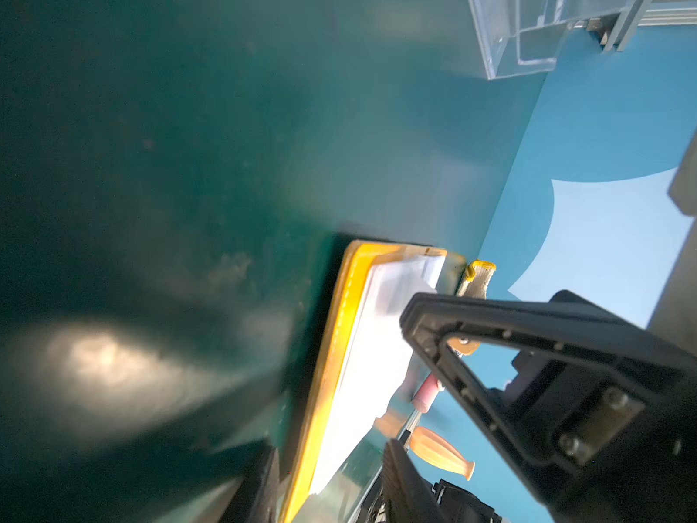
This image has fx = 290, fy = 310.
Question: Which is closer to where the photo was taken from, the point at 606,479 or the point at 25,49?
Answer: The point at 25,49.

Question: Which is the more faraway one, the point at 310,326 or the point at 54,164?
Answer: The point at 310,326.

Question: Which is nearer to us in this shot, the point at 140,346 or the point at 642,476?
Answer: The point at 140,346.

